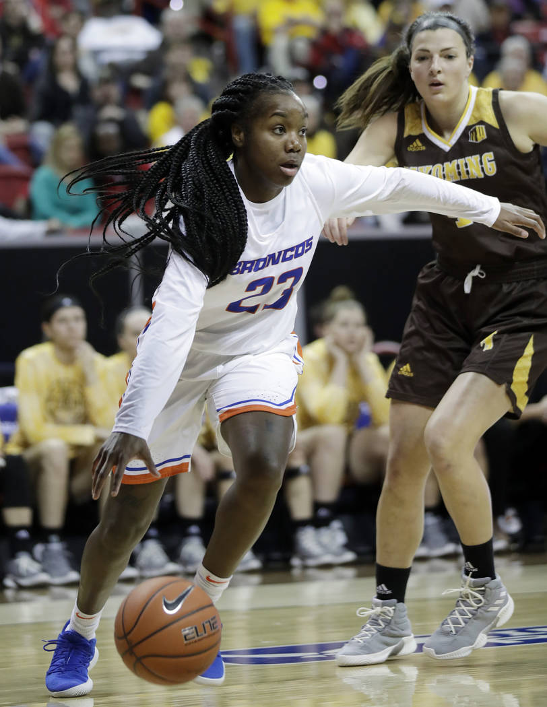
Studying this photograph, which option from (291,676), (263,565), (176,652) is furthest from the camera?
(263,565)

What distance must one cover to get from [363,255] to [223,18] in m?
8.10

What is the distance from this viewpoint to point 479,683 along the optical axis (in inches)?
246

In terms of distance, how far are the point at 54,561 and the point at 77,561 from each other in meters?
0.62

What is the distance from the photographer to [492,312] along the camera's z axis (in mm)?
7293

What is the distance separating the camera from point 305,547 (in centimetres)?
1270

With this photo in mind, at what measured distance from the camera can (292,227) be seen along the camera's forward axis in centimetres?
637

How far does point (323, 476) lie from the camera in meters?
13.0

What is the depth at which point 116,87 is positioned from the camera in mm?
18281

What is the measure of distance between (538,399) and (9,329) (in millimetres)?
3682

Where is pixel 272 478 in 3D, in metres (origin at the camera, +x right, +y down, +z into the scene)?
(0.00, 0.36, 6.03)

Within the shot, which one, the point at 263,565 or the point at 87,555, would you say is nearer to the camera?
the point at 87,555

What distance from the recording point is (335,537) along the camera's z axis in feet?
42.2

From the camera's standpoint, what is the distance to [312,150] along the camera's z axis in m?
17.1

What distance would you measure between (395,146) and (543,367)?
998 mm

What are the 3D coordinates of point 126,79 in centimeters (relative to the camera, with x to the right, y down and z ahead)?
(-142, -265, 2012)

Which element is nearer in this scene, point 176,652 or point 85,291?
point 176,652

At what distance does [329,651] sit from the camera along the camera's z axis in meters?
7.50

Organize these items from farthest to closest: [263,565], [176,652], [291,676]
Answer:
[263,565], [291,676], [176,652]

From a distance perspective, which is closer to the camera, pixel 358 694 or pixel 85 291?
pixel 358 694

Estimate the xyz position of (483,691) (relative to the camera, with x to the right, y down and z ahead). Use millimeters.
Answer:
(606, 976, 6020)

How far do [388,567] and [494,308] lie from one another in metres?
1.01

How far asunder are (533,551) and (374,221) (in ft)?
11.4
